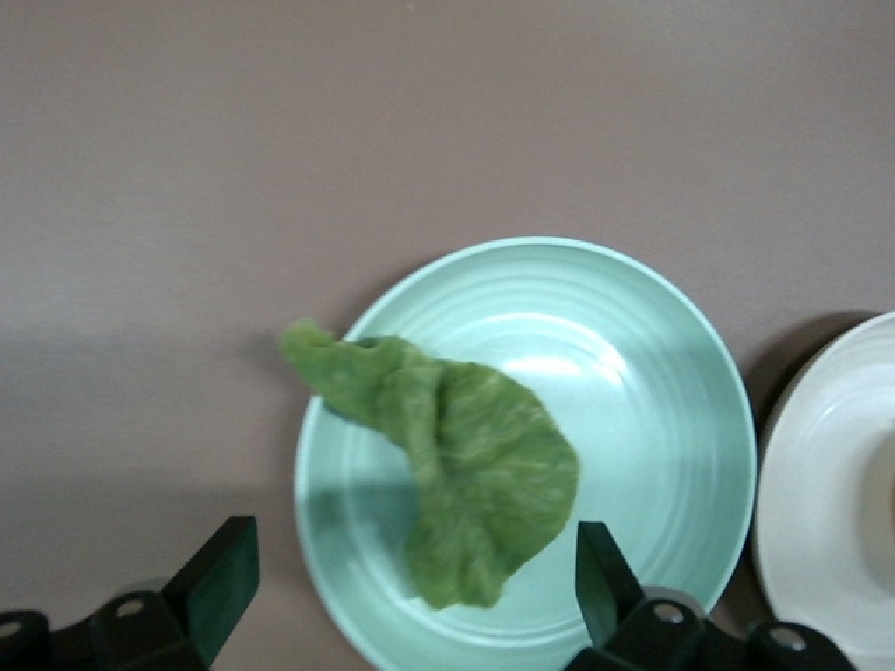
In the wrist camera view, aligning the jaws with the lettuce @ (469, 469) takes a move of 0.7 inches right and 0.2 inches up.
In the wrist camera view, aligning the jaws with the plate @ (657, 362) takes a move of 4.0 inches right and 1.8 inches up.
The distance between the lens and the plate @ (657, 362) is 9.5 inches.
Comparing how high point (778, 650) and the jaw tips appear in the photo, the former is lower.
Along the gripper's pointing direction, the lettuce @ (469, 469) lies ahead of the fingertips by 2.4 inches.
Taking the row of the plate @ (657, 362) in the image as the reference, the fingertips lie below it.
